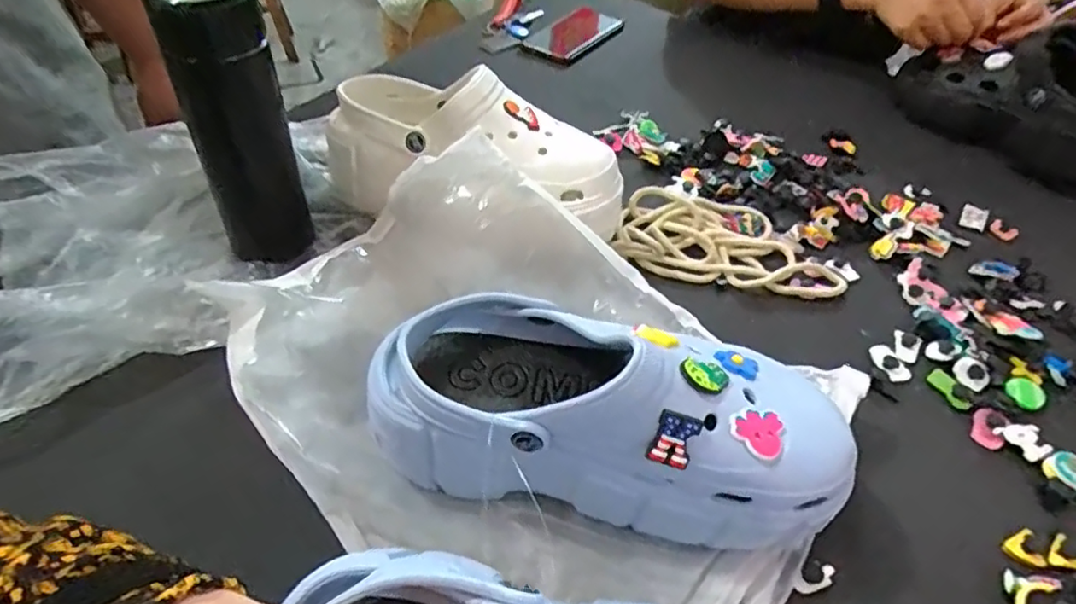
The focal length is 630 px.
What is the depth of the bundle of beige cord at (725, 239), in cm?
53.1
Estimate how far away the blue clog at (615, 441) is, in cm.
33.5
